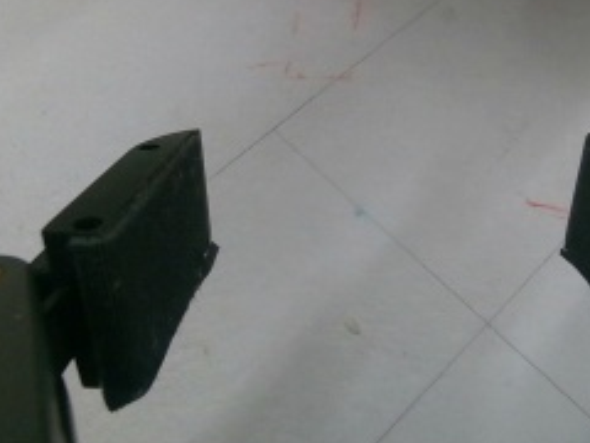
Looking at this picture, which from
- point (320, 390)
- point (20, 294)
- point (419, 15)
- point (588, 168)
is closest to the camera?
point (20, 294)

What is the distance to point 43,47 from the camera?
20.4 centimetres

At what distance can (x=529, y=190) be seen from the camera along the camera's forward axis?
15.6cm

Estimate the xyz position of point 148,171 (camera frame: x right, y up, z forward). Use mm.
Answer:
(-24, 8, 92)

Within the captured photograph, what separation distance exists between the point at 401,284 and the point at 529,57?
95 millimetres

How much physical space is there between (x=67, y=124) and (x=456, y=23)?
14.0 centimetres

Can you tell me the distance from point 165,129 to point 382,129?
0.236ft

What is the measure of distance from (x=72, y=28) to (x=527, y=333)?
0.19m

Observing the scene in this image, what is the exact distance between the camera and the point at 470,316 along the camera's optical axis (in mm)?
142

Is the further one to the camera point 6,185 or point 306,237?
point 6,185

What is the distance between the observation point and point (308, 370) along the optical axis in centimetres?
14.2

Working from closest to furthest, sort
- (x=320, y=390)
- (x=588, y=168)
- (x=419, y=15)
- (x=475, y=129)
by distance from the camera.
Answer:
1. (x=588, y=168)
2. (x=320, y=390)
3. (x=475, y=129)
4. (x=419, y=15)

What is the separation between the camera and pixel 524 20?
0.18 metres

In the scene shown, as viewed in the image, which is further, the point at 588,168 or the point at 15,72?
the point at 15,72

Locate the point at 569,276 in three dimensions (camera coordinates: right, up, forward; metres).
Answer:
(0.078, -0.016, 0.144)

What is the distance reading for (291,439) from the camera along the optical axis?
0.14 metres

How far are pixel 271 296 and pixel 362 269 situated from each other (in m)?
0.03

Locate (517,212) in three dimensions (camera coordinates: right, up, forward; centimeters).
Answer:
(6.7, 0.3, 15.4)

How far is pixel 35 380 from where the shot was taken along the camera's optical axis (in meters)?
0.06

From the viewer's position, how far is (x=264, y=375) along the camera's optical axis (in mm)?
143

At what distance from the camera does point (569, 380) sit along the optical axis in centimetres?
13.2
